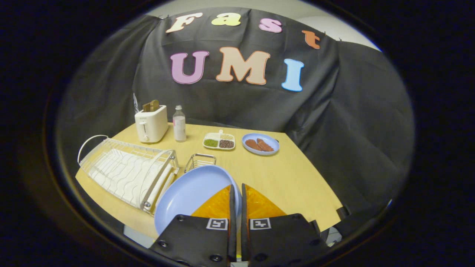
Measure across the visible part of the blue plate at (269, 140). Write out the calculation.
True size ~ 20.1 cm
Opposite edges: (242, 140), (279, 148)
Size in pixels = sqrt((279 - 242)**2 + (148 - 140)**2) = 38 px
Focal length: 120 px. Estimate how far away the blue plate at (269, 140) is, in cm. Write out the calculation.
Depth = focal length * true size / size in pixels = 120 * 20.1 / 38 = 63.5 cm
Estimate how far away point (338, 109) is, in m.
0.679
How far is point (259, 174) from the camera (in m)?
0.442
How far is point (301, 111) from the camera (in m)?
0.823
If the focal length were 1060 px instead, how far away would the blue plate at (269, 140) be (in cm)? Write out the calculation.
Depth = focal length * true size / size in pixels = 1060 * 20.1 / 38 = 560.7 cm
